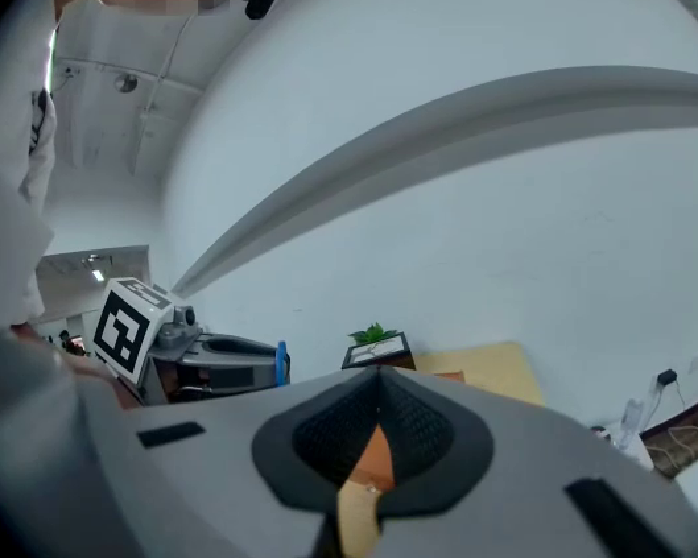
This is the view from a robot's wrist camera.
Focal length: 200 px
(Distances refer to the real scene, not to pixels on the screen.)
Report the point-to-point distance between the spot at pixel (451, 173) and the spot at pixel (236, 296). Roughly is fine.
Around 153 cm
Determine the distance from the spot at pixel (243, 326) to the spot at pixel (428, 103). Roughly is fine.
Around 167 cm
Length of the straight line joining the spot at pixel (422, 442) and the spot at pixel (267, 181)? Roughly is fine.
Around 95 cm
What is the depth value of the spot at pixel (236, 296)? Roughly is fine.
Around 142 cm
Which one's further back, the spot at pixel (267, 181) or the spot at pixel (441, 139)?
The spot at pixel (267, 181)
